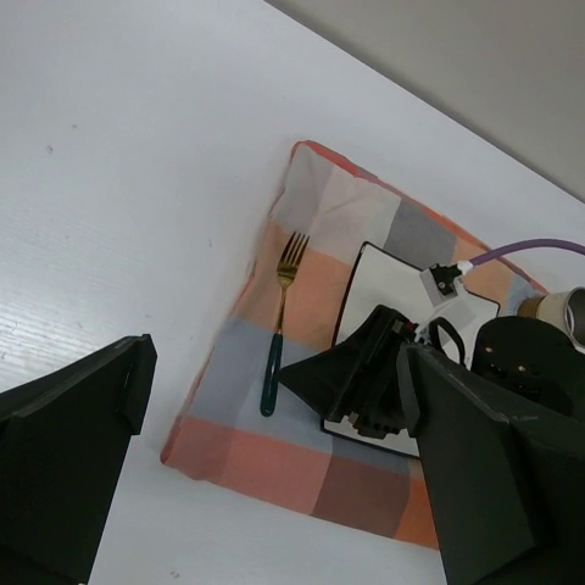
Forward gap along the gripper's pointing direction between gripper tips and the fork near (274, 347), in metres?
0.184 metres
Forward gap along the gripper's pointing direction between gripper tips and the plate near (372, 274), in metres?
0.278 metres
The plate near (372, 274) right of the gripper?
yes
